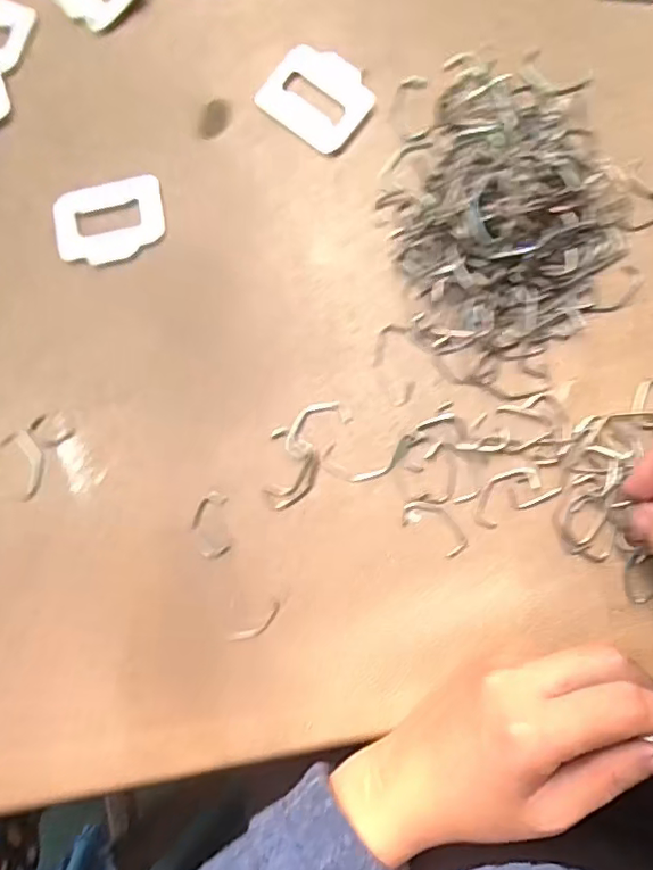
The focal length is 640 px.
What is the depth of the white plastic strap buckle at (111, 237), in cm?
33.2
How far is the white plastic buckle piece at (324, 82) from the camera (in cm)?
32.3
